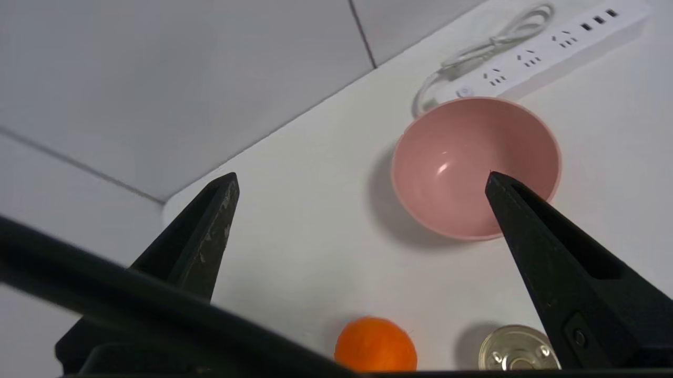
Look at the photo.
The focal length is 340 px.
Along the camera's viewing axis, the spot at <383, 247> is 39.2 cm out.
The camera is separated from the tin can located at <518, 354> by 27.7 cm.
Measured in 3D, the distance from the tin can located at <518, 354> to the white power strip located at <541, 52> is 32.3 cm.
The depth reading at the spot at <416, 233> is 38.5 cm.
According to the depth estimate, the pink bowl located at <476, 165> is 38.6 cm from the camera.
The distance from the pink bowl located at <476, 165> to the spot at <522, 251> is 30.8 cm.
